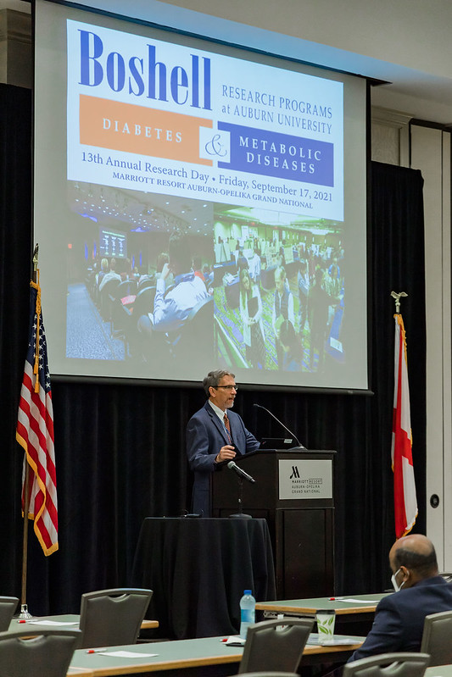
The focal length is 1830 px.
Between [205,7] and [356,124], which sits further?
[356,124]

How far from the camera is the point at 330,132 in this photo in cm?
1501

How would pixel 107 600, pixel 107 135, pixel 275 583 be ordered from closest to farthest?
1. pixel 107 600
2. pixel 275 583
3. pixel 107 135

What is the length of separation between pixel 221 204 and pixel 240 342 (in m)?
1.05

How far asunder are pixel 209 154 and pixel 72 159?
1554 millimetres

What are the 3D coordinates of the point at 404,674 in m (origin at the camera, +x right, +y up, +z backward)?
(0.50, -0.95, -5.18)

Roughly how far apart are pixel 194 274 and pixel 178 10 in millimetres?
1931

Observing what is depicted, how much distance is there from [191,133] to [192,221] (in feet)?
2.13

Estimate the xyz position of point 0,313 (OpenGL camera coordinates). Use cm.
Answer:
(-150, 17, -1217)

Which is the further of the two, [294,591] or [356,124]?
[356,124]

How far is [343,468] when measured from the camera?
51.0ft

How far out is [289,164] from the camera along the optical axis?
1445 centimetres

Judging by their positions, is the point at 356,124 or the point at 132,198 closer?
the point at 132,198

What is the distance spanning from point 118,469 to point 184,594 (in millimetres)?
3324

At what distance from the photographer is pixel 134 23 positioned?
42.8 ft

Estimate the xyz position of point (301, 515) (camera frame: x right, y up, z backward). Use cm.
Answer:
(45, -105, -1089)

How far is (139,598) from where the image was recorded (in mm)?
7689

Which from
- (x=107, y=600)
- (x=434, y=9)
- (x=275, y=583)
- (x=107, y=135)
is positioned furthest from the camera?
(x=434, y=9)

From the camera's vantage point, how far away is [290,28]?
13831 mm

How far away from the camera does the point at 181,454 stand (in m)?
13.7

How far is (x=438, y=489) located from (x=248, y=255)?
4.05 metres

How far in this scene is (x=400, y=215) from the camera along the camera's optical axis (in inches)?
650

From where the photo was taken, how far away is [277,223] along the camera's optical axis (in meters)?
14.3
